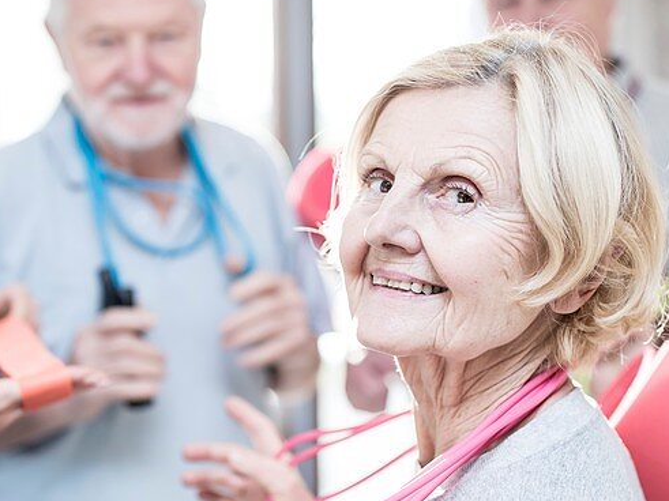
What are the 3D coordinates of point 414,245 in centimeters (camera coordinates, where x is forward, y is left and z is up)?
(99, -7, 0)

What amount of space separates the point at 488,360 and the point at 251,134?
3.55 ft

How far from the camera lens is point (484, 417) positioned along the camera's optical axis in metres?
1.04

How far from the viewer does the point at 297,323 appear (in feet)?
5.90

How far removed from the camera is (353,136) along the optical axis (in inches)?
44.1

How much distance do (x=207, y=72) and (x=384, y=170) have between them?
7.48 ft

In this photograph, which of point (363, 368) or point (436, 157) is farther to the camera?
point (363, 368)

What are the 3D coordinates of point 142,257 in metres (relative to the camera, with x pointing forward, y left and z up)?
(1.77, 0.30, -0.01)

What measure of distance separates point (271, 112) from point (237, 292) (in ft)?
6.91

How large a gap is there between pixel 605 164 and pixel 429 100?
0.16 m

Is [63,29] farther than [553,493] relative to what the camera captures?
Yes

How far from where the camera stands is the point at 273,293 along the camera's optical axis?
5.85ft

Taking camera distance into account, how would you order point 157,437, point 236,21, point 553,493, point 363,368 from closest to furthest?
point 553,493, point 157,437, point 363,368, point 236,21

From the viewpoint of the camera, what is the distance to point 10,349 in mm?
1434

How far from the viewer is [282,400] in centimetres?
196

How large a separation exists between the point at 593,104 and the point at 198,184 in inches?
37.8

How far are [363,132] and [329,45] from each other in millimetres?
2879

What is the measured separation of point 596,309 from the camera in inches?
41.2

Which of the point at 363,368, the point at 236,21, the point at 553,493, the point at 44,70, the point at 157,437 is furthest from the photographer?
the point at 236,21

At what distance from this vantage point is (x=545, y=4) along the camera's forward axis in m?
2.35

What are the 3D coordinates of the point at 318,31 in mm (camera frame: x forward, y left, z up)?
(3857, 59, 716)

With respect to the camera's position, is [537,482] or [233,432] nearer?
[537,482]

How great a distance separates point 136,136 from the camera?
1752 mm
